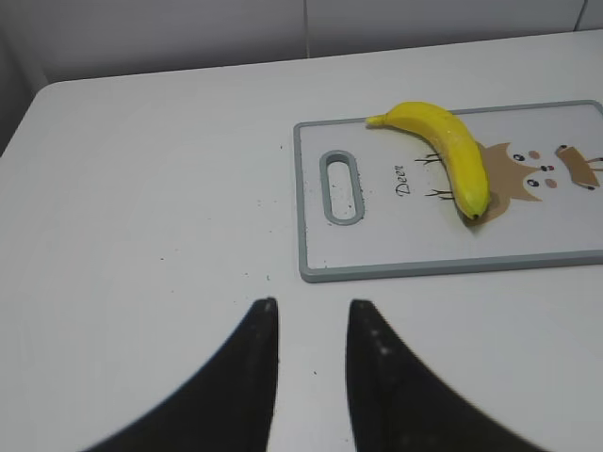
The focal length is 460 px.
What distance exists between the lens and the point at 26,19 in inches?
25.49

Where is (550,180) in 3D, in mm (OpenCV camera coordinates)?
(245, -32, 464)

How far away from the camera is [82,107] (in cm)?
61.8

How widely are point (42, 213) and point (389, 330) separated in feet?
1.606

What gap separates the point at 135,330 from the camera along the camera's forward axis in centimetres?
39.0

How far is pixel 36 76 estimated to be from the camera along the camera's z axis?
0.712 metres

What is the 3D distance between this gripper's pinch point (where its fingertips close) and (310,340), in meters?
0.263

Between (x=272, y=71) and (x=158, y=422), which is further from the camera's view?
(x=272, y=71)

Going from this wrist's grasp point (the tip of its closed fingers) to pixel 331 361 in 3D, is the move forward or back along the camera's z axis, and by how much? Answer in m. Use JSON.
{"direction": "forward", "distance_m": 0.241}

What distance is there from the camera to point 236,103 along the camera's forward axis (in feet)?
1.982

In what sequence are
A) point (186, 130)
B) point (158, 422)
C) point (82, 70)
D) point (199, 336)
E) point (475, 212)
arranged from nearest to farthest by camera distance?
point (158, 422)
point (199, 336)
point (475, 212)
point (186, 130)
point (82, 70)

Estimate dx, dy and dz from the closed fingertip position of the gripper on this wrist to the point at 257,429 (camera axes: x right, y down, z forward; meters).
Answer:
(-0.011, 0.008, -0.034)

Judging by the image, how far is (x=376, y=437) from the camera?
0.082 meters

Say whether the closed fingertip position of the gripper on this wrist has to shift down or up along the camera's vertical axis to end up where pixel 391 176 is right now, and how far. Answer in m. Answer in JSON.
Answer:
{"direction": "up", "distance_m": 0.070}

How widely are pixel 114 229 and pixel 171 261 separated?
0.079 meters

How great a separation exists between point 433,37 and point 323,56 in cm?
16.2

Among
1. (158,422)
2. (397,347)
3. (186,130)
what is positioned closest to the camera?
(158,422)

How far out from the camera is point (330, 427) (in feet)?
1.077

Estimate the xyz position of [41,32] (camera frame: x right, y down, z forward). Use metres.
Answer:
(-0.373, -0.255, 0.661)

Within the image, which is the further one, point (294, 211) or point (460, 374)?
point (294, 211)

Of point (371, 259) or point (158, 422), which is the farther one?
point (371, 259)

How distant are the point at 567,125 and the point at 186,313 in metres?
0.448

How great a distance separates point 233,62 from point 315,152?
266 mm

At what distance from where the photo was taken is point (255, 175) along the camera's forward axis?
50.9cm

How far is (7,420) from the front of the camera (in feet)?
1.134

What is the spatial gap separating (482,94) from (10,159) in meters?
0.576

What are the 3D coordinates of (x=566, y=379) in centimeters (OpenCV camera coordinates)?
(19.2, 12.2, 34.2)
